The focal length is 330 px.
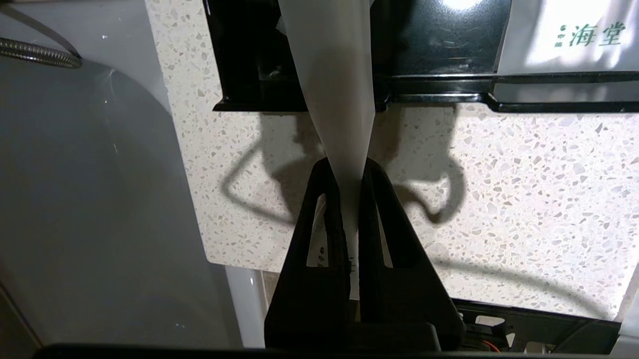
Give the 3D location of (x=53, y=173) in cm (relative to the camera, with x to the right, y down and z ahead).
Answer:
(-71.5, -3.0, 86.8)

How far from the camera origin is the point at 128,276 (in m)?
1.174

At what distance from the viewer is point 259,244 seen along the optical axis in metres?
0.265

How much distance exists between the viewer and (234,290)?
0.649m

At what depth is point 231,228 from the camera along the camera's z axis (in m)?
0.264

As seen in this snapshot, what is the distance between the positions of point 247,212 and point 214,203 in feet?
0.093

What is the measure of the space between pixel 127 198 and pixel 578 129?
1.174 m

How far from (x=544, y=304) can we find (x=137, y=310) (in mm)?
1391

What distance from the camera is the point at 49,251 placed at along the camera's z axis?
94.3cm

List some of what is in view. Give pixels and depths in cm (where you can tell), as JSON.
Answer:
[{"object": "counter", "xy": [499, 174], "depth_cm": 19.4}, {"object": "sachet", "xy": [332, 75]}]

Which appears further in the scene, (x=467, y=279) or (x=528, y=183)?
(x=467, y=279)

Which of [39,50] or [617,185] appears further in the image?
[39,50]

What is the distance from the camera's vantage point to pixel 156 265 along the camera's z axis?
1196mm

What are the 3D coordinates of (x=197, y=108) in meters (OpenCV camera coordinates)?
(-0.083, -0.051, 0.221)

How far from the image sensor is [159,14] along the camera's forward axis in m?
0.197

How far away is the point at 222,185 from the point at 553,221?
0.737ft

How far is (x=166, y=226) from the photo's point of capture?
111.2 cm
